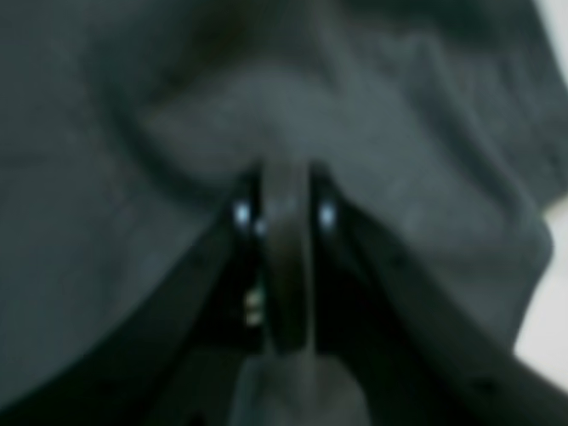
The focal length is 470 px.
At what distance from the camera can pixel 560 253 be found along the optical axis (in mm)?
167

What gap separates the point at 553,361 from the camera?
0.555 feet

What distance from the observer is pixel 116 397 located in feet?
0.181

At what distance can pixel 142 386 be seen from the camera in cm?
5.7

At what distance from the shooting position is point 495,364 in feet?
0.194

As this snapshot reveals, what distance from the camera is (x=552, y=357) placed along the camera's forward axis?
0.555ft
